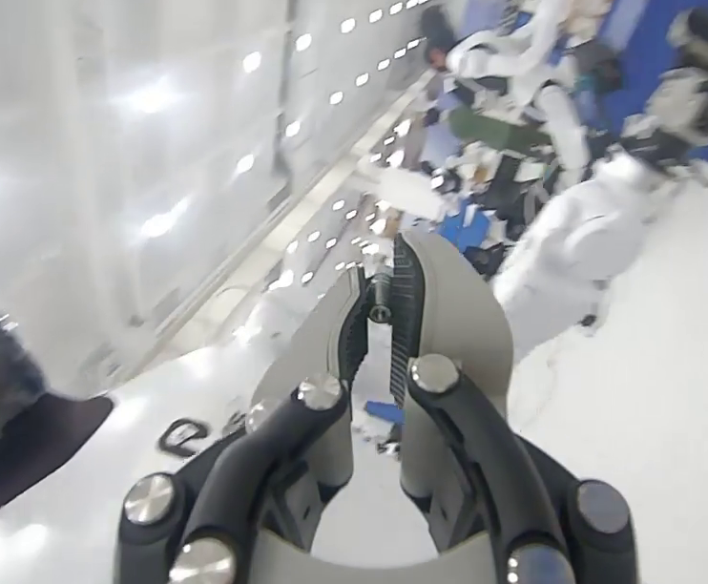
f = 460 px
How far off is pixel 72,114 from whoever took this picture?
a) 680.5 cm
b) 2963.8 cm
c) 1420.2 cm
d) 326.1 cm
d)
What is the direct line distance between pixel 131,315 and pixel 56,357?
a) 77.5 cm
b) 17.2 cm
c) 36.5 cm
a)
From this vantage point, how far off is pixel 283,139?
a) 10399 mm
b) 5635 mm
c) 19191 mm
b)
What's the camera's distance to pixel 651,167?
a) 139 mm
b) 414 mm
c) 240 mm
b)
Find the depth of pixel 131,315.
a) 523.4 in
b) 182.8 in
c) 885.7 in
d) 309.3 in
b)
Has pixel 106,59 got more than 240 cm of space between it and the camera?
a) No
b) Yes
b)
